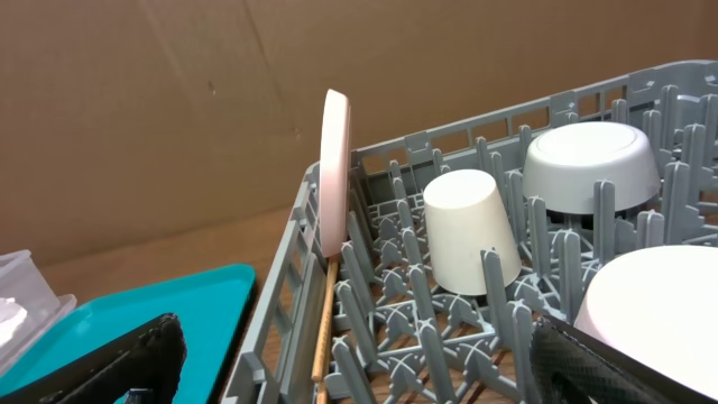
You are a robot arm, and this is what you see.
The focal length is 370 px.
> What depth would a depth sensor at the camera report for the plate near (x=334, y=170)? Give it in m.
0.322 meters.
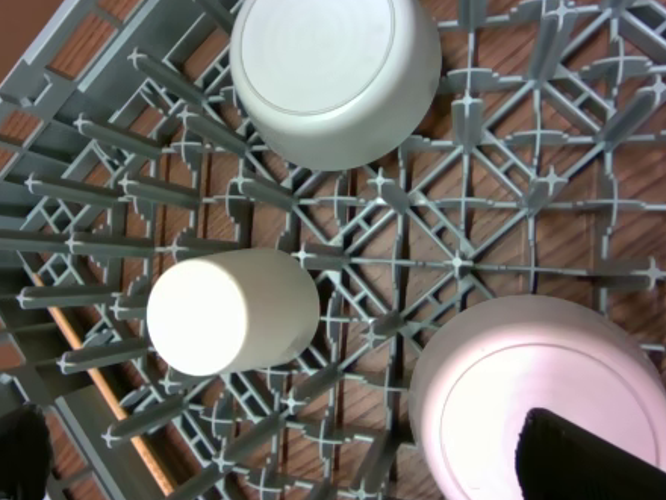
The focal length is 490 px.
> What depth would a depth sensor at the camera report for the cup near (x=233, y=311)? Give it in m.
0.227 meters.
